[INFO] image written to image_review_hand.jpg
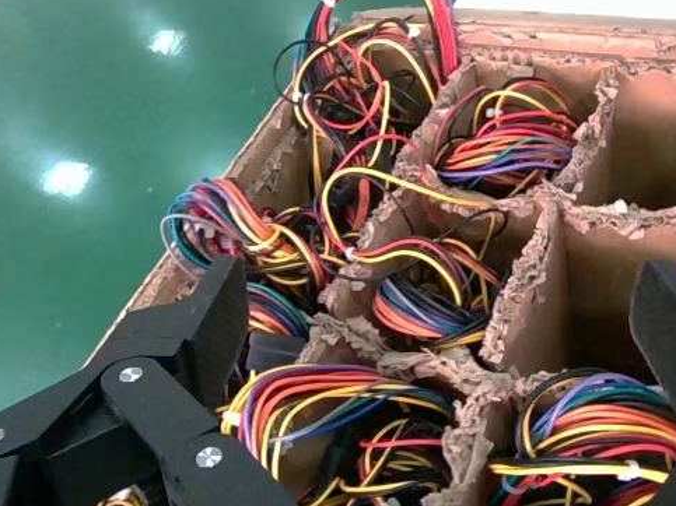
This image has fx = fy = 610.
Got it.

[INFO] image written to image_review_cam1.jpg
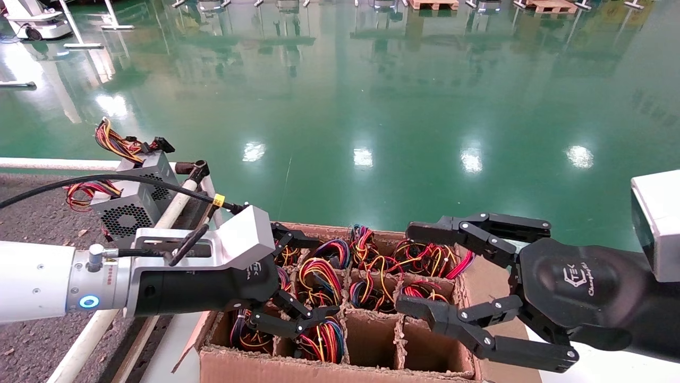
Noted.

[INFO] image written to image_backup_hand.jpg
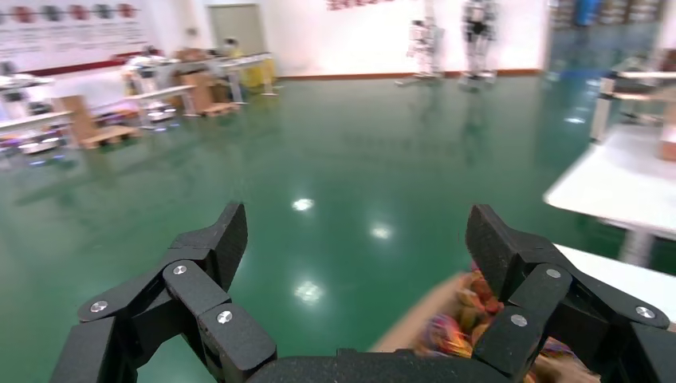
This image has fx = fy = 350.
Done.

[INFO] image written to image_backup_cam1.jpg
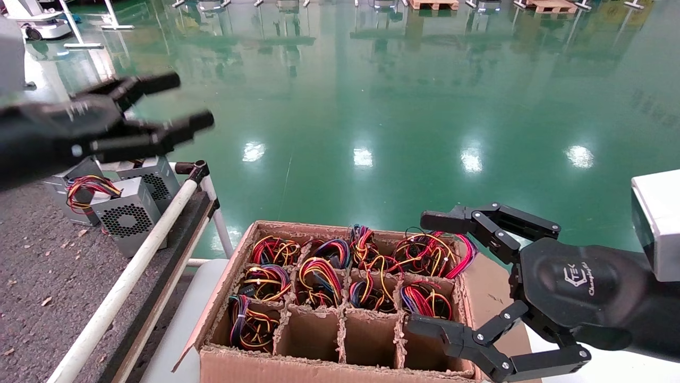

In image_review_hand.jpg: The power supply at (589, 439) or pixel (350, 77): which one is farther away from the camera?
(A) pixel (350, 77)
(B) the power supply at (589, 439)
A
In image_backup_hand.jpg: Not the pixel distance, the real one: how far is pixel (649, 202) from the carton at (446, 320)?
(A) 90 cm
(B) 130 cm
B
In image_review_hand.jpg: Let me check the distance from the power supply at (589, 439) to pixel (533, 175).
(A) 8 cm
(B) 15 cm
B
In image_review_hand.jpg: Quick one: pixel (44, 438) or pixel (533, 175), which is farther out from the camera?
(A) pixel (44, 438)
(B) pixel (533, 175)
B
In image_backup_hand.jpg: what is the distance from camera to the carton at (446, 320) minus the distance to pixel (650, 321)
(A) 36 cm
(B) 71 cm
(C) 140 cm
A
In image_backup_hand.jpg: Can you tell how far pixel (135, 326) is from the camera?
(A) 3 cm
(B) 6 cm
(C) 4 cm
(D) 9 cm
D
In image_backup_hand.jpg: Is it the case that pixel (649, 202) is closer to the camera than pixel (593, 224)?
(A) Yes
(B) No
A
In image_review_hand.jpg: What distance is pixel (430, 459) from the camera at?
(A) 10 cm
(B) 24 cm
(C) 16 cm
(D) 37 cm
B
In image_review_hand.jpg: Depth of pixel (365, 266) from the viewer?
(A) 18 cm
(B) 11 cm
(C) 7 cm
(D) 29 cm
D
